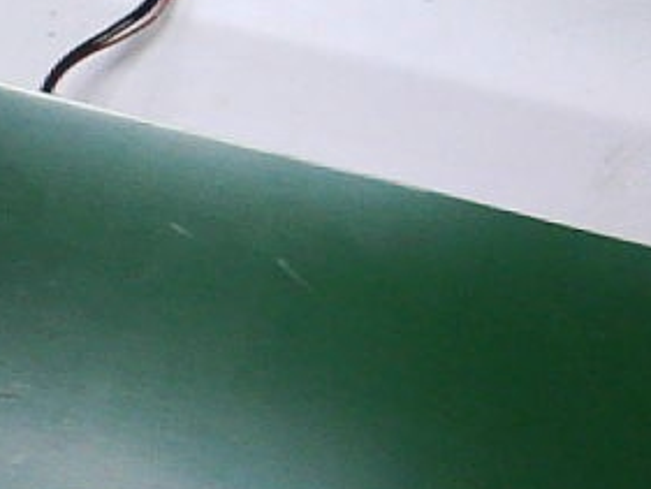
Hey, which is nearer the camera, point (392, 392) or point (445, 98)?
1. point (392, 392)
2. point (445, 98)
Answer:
1
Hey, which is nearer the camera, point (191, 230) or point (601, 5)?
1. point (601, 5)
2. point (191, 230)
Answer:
2
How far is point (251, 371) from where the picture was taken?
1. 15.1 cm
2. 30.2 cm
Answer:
2
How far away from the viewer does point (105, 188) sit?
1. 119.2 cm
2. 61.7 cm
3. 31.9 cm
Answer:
3
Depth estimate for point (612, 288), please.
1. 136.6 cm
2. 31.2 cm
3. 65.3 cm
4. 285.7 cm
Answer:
2
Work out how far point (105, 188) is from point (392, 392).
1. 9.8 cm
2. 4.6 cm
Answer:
1
